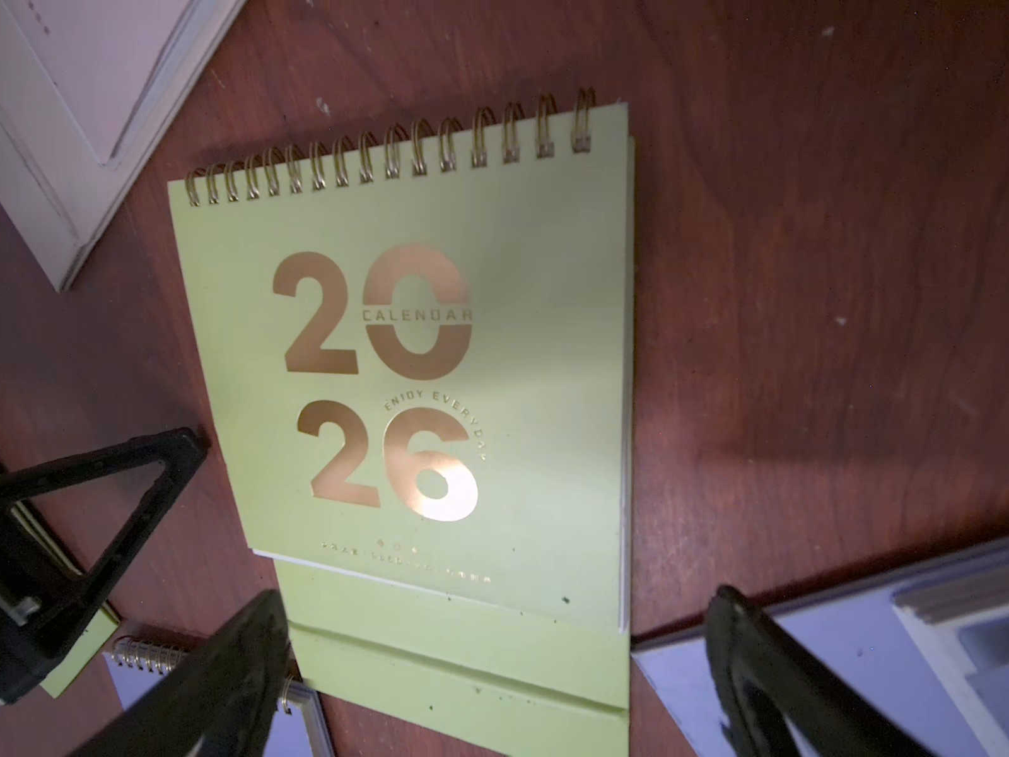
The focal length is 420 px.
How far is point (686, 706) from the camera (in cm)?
14.4
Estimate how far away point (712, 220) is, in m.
0.108
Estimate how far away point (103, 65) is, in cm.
14.4
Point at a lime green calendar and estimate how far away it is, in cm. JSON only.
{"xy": [409, 277], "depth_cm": 12.7}
